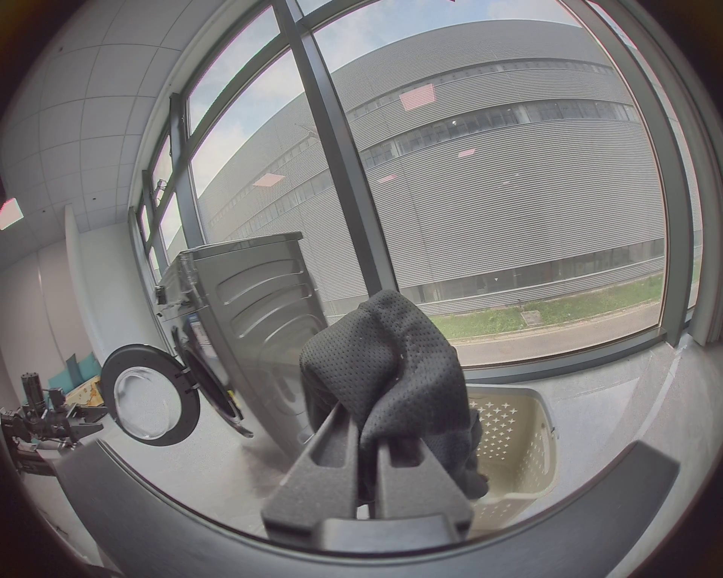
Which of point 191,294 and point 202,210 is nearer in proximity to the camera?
point 191,294

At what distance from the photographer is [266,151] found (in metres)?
0.89

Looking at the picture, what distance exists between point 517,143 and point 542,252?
0.40m

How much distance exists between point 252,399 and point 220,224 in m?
1.41

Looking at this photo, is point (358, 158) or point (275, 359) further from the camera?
point (358, 158)

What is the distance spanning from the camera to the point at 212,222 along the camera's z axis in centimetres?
130.8

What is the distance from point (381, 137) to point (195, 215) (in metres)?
1.68

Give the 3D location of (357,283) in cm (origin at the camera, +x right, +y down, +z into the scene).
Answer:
(-2.5, -2.3, 87.9)

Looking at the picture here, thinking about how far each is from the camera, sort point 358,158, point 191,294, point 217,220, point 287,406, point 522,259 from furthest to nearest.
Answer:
point 217,220 > point 358,158 > point 522,259 > point 287,406 > point 191,294

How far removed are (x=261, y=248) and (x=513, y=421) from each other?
0.80 meters

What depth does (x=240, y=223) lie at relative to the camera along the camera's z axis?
1136 mm

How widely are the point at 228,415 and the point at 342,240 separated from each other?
0.85m

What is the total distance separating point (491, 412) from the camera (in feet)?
1.26

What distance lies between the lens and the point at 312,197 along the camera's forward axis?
84.0 cm

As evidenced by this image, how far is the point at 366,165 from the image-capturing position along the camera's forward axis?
2.329 ft

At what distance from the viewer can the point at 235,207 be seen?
112.1 centimetres

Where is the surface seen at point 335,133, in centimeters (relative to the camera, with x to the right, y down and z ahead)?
(-10.0, -56.2, 59.4)

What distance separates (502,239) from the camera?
60.2cm

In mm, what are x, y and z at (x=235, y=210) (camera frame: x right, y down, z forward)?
(-861, -529, 1127)

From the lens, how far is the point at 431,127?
1.832 feet

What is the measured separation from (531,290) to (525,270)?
8.9 cm

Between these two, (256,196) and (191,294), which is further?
(256,196)

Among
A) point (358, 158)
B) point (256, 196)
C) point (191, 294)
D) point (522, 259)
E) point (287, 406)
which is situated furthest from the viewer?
point (256, 196)
